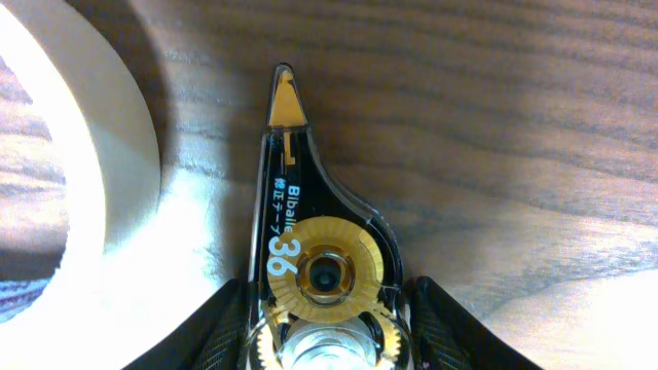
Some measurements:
- What depth would a depth sensor at the camera report for the surface at (162, 301)? Roughly is fine.
- Roughly 10 cm
- Is the surface at (265, 29) less than 10 cm from the camera?
- Yes
- What's the distance to the surface at (519, 171) from the camera position? Roughly is fine.
- Roughly 9 cm
- Using depth, how far is the surface at (478, 35) from the surface at (245, 285)? Roughly is fine.
- Roughly 8 cm
- Depth to the surface at (284, 170), please. Roughly is fine.
- Roughly 8 cm
